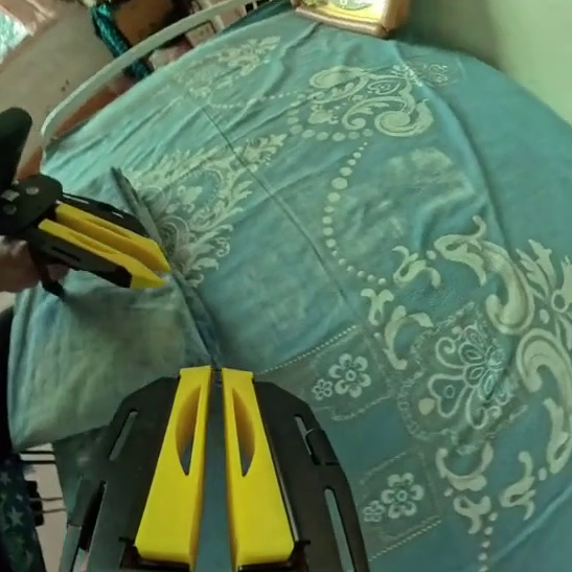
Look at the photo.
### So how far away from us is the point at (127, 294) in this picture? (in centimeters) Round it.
Maybe 32 centimeters.

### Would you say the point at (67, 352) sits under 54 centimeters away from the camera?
yes

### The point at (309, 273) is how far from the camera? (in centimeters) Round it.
33 centimeters, roughly.

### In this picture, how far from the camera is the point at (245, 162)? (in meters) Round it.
Looks like 0.45 meters.

